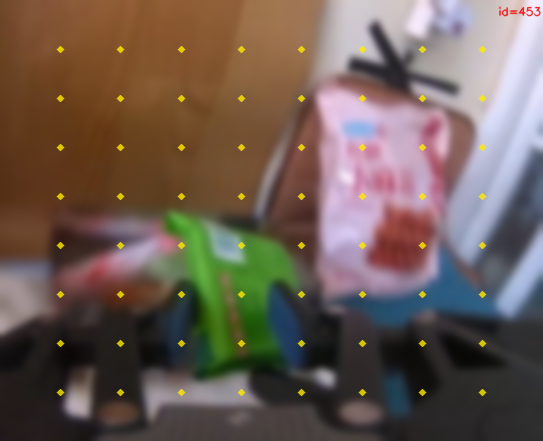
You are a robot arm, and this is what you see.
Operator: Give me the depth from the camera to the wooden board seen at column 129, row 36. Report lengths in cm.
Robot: Approximately 32.0 cm.
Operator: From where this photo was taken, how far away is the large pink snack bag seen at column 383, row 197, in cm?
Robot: I'd estimate 44.7 cm.
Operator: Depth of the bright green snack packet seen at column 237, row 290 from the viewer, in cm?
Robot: It's 15.7 cm away.
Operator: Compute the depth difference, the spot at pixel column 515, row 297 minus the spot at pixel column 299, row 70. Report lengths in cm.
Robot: Approximately 19.7 cm.
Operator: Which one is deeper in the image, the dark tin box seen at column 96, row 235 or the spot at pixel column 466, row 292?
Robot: It's the spot at pixel column 466, row 292.
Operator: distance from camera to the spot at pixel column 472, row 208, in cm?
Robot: I'd estimate 71.2 cm.
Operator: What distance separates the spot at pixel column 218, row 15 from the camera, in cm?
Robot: Around 34.1 cm.
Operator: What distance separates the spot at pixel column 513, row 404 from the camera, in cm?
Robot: Around 5.9 cm.
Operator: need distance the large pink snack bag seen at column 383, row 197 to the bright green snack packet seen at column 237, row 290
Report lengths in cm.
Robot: Approximately 32.4 cm.
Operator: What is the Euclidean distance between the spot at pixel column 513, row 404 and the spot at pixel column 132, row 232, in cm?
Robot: About 30.6 cm, straight-line.
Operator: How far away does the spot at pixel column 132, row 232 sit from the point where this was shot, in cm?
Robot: Approximately 32.1 cm.
